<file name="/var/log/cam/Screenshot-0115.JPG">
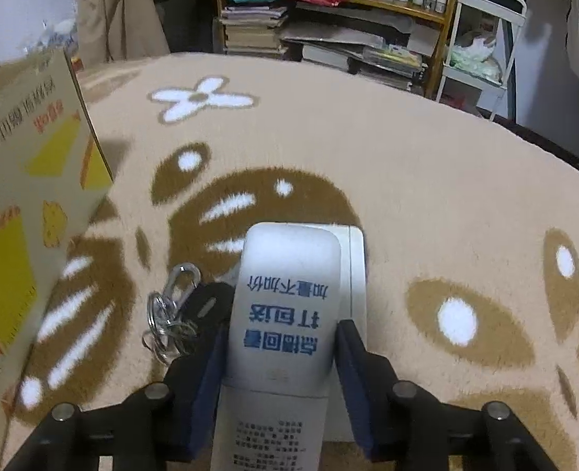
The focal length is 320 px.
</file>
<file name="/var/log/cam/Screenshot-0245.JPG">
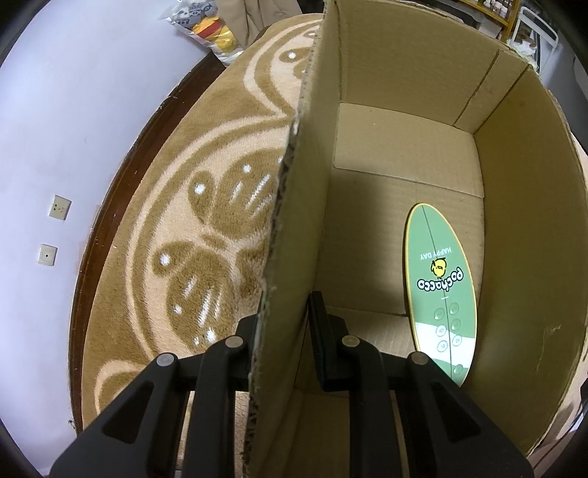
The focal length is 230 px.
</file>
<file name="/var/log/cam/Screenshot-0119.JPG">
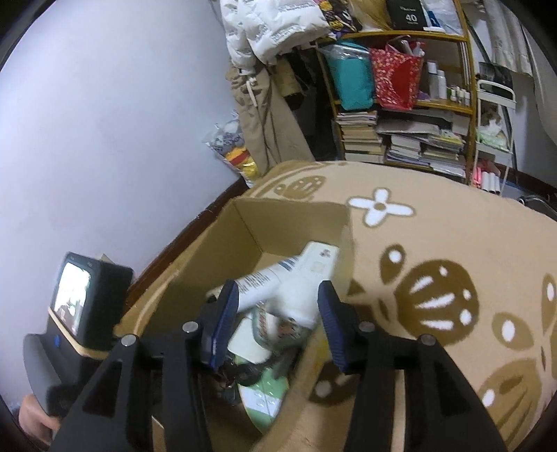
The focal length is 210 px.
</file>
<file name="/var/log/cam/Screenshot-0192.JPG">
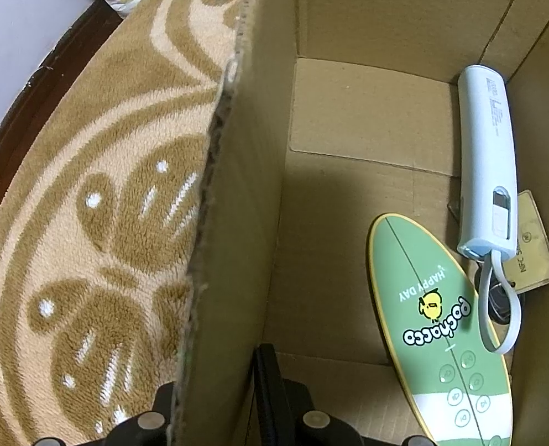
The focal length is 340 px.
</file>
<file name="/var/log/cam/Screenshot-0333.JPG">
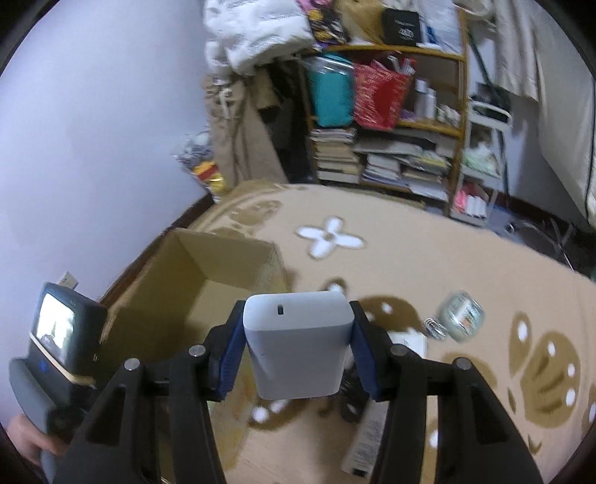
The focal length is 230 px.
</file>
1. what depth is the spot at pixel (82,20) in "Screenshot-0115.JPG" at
26.9 in
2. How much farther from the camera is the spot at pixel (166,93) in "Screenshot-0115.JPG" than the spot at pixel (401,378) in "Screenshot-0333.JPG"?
8.9 in
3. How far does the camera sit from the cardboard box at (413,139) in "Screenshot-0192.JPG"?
6.7 in
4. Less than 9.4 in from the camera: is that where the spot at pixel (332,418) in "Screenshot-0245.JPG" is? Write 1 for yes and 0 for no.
1
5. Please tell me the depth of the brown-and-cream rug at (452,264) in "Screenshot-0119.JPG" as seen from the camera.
8.1 in
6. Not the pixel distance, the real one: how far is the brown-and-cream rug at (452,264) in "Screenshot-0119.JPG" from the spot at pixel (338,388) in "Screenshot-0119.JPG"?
8.1 in
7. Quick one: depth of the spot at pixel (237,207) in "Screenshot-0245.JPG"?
7.4 in
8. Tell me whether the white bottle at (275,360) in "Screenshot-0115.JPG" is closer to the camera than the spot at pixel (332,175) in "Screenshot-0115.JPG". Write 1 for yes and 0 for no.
1
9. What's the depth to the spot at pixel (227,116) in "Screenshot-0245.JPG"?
8.6 in
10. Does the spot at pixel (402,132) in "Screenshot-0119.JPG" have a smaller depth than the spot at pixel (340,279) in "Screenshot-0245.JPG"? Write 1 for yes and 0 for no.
0
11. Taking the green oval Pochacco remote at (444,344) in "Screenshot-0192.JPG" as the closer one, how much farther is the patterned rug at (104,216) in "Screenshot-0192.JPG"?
2.2 in
